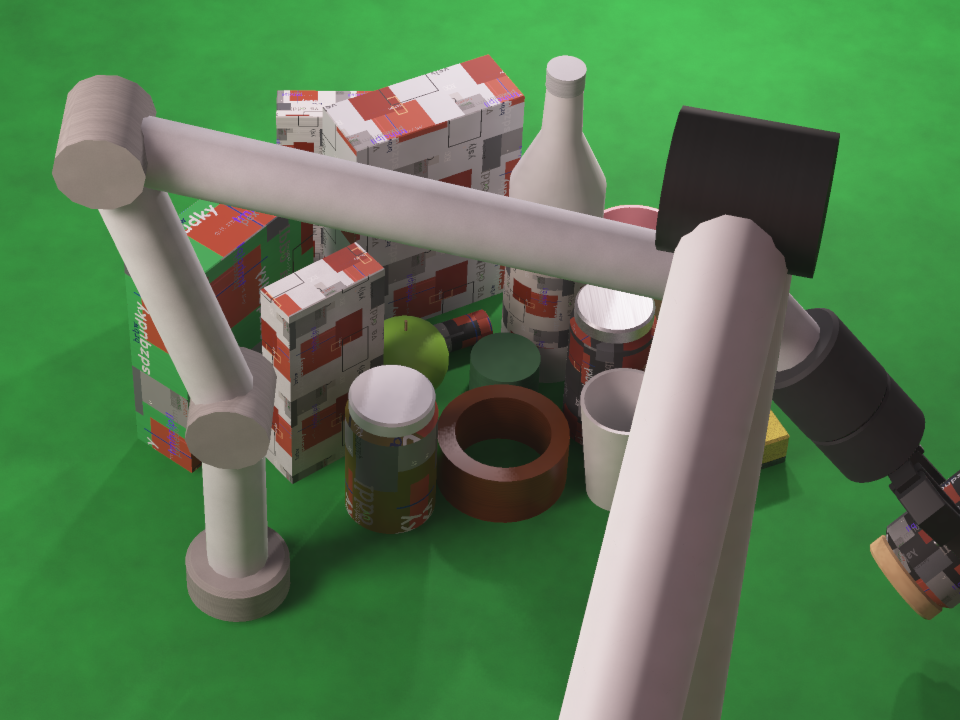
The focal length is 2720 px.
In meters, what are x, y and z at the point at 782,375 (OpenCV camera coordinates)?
(0.210, 0.011, 1.895)

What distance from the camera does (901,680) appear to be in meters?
2.035

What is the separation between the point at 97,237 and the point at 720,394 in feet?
3.569

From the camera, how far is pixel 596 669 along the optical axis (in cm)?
133.0

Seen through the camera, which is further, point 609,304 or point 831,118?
point 831,118

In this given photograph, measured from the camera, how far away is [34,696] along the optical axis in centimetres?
199.6

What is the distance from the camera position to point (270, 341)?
2.066m

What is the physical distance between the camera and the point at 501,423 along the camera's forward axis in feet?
7.158

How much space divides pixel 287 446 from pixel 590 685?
0.828 m

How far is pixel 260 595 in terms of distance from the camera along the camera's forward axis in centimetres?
203.2

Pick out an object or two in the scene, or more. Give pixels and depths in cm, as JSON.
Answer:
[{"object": "jar", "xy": [391, 449], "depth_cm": 204.3}, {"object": "box", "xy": [320, 354], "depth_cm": 207.2}]

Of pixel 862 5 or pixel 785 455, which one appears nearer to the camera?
pixel 785 455

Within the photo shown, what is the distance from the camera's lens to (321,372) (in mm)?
2087

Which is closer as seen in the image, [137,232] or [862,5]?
[137,232]

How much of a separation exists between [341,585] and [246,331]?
0.212 metres

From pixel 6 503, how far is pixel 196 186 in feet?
1.527

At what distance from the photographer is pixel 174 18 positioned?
100.82 inches

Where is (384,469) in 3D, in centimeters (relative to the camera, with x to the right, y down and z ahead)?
(-7.2, 8.3, 205.9)
